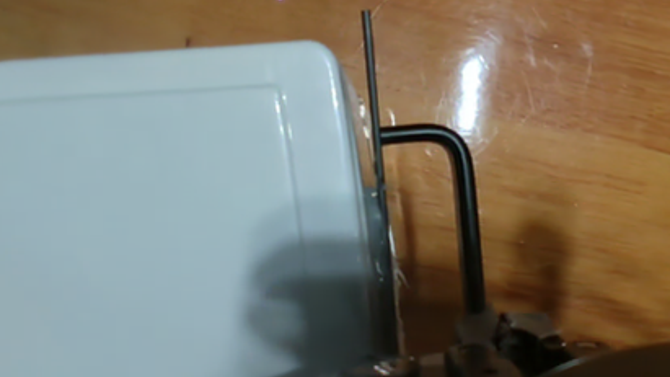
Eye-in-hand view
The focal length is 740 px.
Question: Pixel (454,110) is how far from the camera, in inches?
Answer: ~15.0 inches

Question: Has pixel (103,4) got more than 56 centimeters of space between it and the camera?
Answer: no

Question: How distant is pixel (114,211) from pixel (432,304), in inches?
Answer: ~9.0 inches

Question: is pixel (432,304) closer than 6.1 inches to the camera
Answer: no

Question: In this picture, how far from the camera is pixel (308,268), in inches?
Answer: ~7.4 inches

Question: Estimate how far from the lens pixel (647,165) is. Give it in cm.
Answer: ~37.3 centimeters

